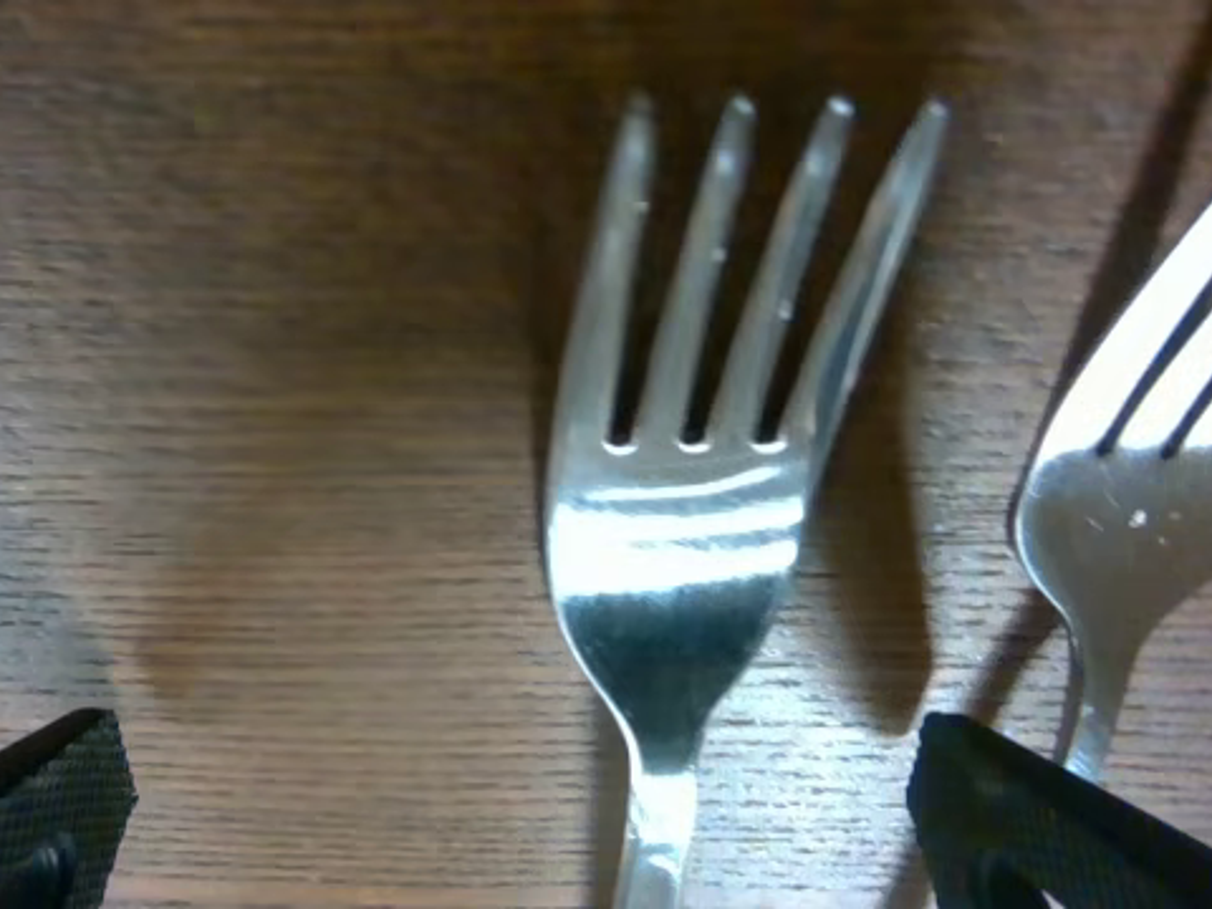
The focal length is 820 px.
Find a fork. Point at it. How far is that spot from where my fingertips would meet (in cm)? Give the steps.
Where the fingertips would meet: at (508, 752), depth ≈ 9.5 cm
Fork: at (677, 508), depth ≈ 8.1 cm
Ahead = object depth − fingertip depth = 8.1 − 9.5 = -1.4 cm
Right of the fingertips ≈ 1.7 cm
Down from the fingertips ≈ -2.9 cm
Distance = √(ahead² + right² + down²) = √((-1.4)² + 1.7² + (-2.9)²) = 3.6 cm
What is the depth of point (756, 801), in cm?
10.8
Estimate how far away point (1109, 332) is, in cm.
7.5
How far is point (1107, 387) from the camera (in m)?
0.08
